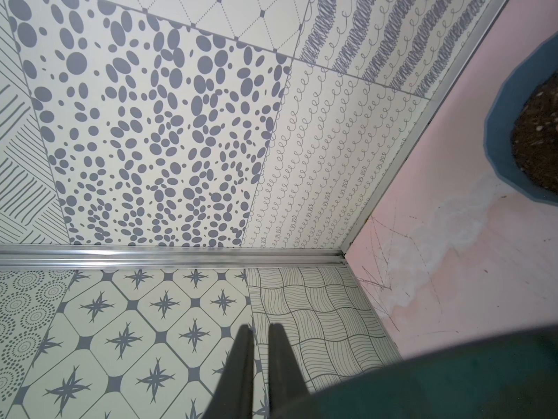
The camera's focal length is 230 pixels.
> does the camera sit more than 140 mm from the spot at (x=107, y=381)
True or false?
true
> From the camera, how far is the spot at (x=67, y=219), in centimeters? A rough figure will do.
It's 39 cm away.
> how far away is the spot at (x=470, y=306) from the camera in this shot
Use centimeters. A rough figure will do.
36 cm or so.
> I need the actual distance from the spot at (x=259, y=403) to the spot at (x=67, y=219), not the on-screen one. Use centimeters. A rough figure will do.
Close to 44 cm.
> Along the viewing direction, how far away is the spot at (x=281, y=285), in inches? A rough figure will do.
I'd say 22 in.
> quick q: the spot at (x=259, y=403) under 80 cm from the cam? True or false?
true
